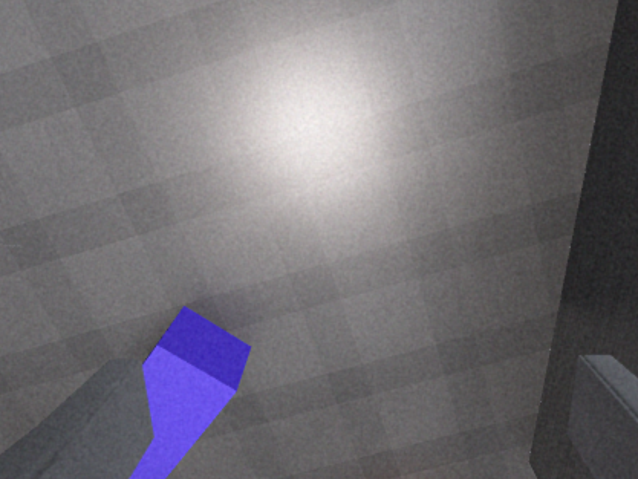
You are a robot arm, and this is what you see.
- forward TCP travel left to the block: 3.0 cm
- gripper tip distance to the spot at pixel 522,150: 9.3 cm
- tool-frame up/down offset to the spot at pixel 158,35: up by 8.6 cm
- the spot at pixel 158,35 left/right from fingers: left by 5.9 cm
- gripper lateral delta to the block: left by 5.5 cm
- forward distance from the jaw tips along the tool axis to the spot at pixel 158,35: 5.0 cm
